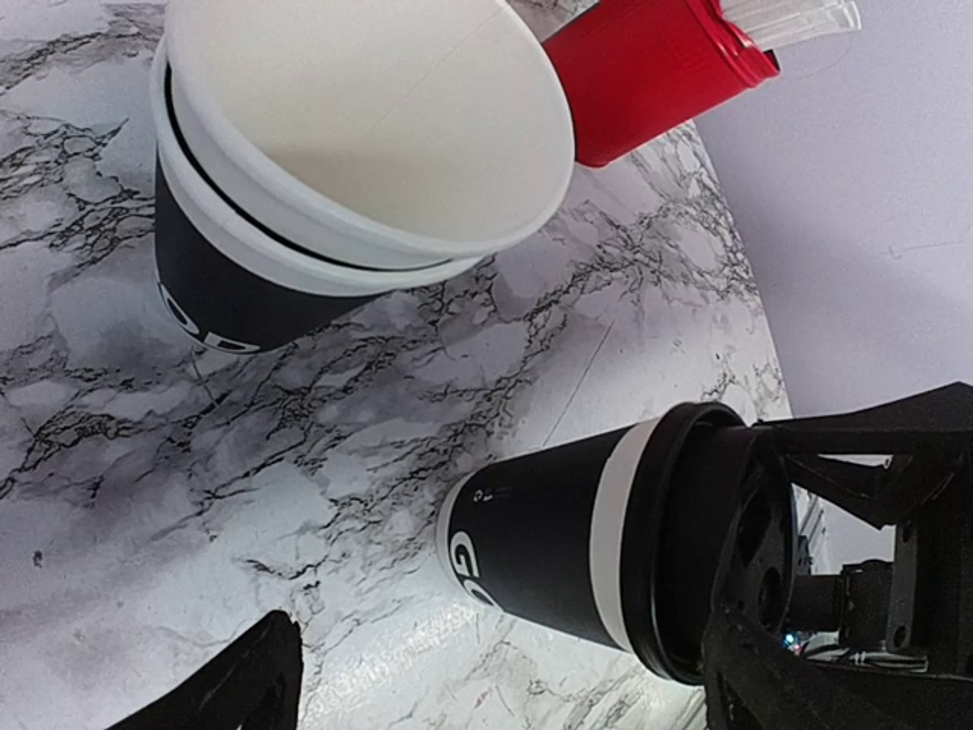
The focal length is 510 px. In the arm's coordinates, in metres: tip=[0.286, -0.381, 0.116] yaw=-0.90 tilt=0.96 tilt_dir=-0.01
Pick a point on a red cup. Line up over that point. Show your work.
Red cup: pixel (643, 64)
Spot straight below the gripper: (308, 578)
Gap right in the image ≈ 0.136 m
Gap up in the image ≈ 0.274 m
Image right, in the arm's axes = (cos(yaw), sin(yaw)) = (cos(-0.90), sin(-0.90)) = (0.622, -0.783)
Image up, in the arm's axes = (-sin(yaw), cos(yaw)) = (0.783, 0.622)
Move = gap right × image right + gap up × image up = 0.136 × (0.622, -0.783) + 0.274 × (0.783, 0.622) = (0.299, 0.064) m
New position = tip + move = (0.286, -0.381) + (0.299, 0.064) = (0.585, -0.317) m
Length of the move = √(0.299² + 0.064²) = 0.306 m
Lined up already (within 0.02 m)? 0.306 ≥ 0.02, so no
